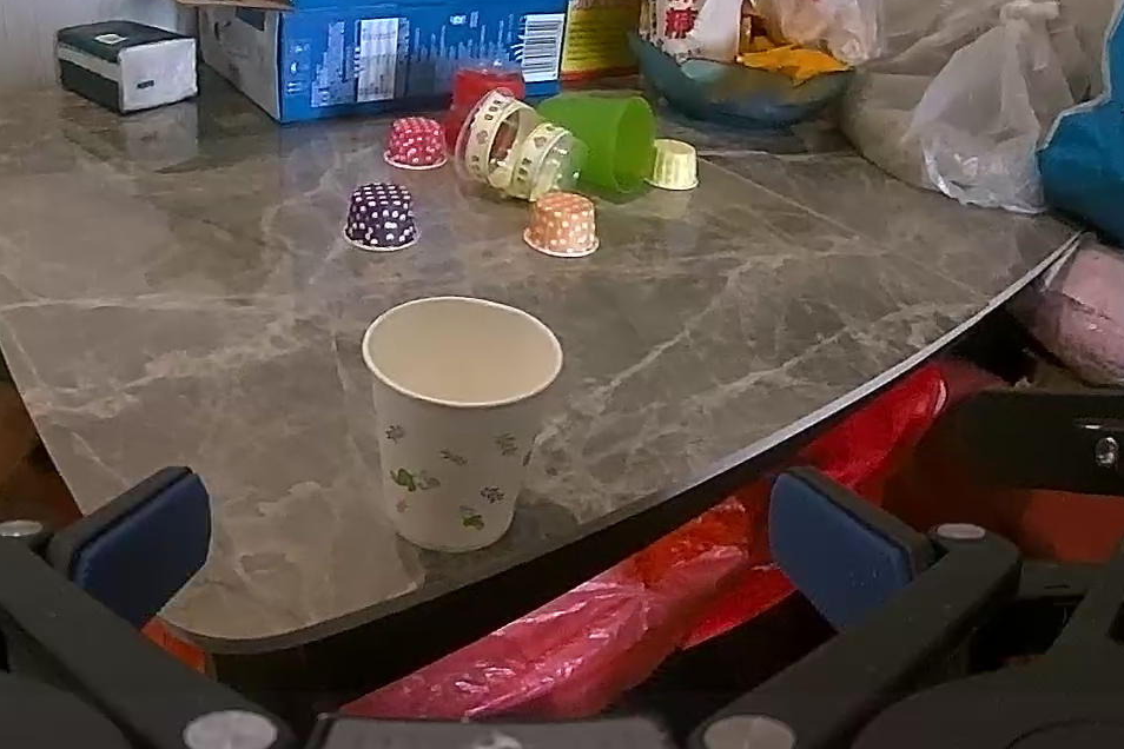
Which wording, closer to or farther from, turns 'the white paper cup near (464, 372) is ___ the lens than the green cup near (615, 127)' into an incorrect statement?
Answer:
farther from
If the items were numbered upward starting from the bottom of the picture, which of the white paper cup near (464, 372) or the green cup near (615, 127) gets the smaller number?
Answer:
the white paper cup
